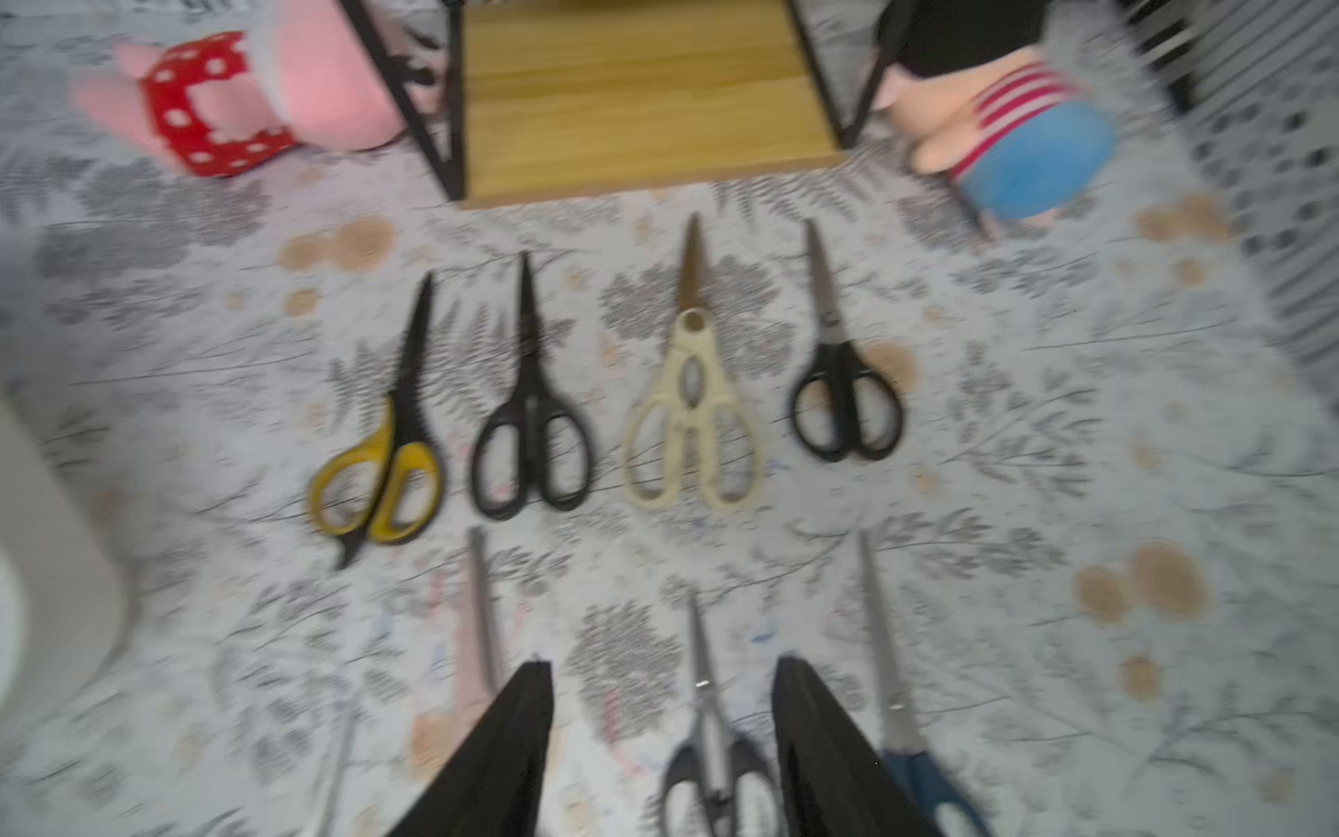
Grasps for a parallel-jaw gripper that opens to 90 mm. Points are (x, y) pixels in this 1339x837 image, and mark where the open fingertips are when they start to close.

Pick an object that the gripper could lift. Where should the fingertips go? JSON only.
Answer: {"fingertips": [[305, 513], [454, 446]]}

